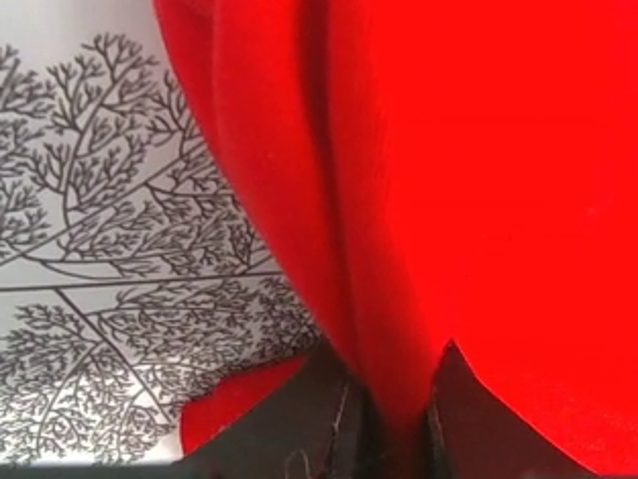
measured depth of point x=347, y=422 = 10 centimetres
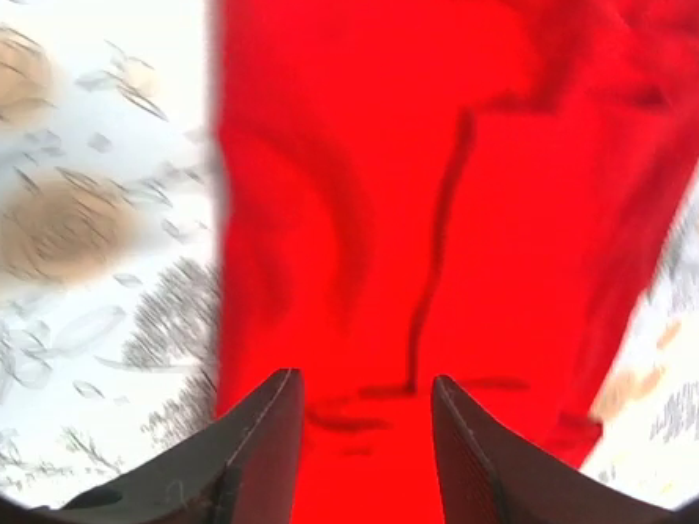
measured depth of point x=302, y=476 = 22 centimetres
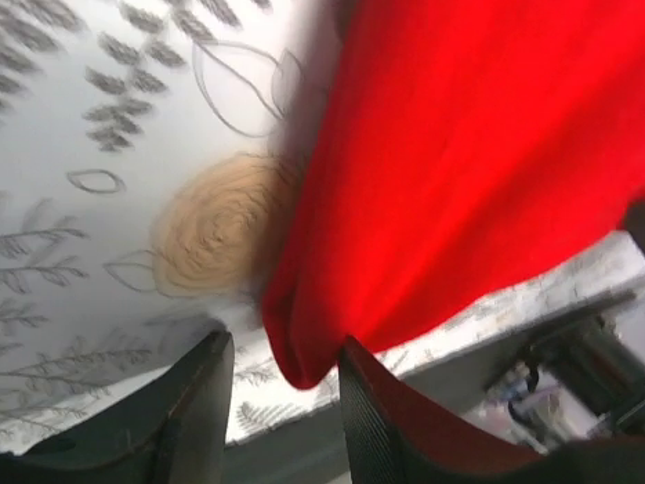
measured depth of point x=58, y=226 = 9 centimetres
